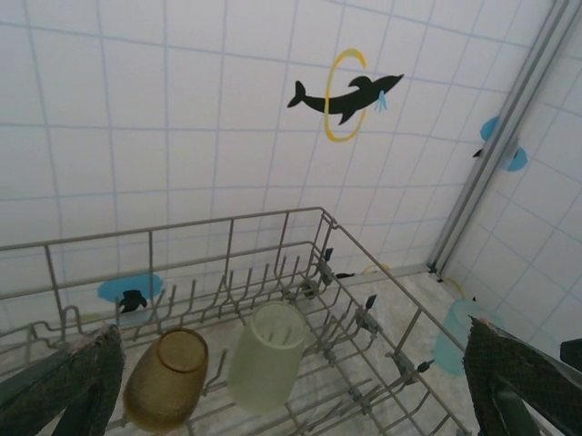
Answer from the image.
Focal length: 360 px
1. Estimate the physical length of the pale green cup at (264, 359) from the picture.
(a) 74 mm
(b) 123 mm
(b)
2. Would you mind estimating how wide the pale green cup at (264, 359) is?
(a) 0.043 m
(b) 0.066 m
(b)
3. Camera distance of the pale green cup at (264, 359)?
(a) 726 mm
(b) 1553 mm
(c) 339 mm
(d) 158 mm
(c)
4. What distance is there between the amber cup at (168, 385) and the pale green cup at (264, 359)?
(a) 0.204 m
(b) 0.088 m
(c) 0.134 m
(b)
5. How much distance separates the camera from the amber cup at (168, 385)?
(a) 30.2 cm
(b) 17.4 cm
(a)
